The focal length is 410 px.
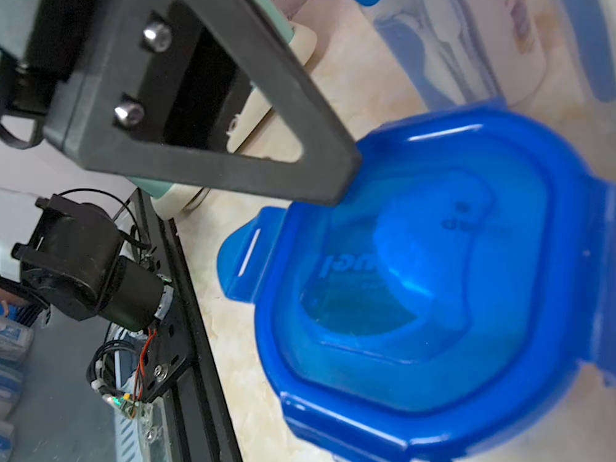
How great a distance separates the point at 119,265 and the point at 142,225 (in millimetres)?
213

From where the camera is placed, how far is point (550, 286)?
87 mm

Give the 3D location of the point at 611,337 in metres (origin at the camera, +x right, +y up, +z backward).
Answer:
(0.056, -0.019, -0.085)

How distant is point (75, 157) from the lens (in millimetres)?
115

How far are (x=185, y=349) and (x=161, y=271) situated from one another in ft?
0.431

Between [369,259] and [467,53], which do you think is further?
[467,53]

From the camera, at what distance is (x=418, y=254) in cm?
10.5

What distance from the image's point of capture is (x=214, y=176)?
0.391 ft

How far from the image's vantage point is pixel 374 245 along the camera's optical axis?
11.3 centimetres

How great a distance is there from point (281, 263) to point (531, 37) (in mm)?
232

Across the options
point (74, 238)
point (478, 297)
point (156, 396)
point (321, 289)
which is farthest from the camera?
point (156, 396)

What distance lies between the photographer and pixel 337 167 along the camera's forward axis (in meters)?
0.116

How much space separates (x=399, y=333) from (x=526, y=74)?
0.242 m

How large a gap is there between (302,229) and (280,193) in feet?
0.052

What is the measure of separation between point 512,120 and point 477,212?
0.94 inches

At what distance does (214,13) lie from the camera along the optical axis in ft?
0.356

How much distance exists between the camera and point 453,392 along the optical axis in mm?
86

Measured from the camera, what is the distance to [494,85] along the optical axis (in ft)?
0.910

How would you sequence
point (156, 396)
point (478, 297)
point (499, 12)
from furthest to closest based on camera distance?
1. point (156, 396)
2. point (499, 12)
3. point (478, 297)

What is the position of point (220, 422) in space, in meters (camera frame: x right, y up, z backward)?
(-0.071, -0.141, -0.314)

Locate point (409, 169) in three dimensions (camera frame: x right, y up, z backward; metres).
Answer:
(0.027, 0.016, -0.120)

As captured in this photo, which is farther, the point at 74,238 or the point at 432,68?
the point at 74,238

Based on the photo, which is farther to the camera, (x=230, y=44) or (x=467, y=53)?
(x=467, y=53)
